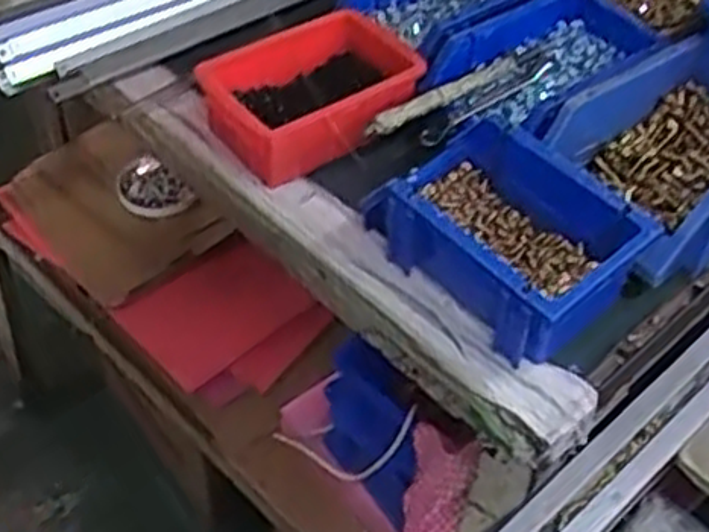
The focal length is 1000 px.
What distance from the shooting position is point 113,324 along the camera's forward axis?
1070 mm

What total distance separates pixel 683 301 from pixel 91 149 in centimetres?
83.4

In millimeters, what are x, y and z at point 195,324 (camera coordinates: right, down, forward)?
(-166, 61, 1035)

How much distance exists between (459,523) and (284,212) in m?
0.25

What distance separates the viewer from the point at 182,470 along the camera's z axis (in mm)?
1331

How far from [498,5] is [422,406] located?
325mm

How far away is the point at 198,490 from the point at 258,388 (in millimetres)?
372

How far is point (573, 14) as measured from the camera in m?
0.79

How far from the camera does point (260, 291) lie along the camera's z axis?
980 millimetres

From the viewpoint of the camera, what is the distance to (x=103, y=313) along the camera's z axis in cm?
107.7

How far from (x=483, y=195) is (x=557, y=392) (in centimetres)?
14.6

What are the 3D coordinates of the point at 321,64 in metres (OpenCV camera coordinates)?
(-0.026, -0.153, 0.762)

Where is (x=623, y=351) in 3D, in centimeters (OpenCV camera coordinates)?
(16.6, 5.3, 62.1)

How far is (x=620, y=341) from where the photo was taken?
24.13 inches

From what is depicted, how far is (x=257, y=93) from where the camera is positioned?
735mm

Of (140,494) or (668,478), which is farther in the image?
(140,494)

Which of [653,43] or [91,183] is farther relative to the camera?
[91,183]

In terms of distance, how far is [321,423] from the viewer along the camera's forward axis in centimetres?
93.5

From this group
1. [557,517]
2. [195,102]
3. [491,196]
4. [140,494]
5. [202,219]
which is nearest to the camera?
[557,517]

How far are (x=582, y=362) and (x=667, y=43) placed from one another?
26.3 centimetres

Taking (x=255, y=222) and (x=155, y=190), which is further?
(x=155, y=190)

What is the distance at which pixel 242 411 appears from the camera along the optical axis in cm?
104.2

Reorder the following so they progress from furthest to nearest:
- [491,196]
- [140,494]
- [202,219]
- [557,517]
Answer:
[140,494], [202,219], [491,196], [557,517]
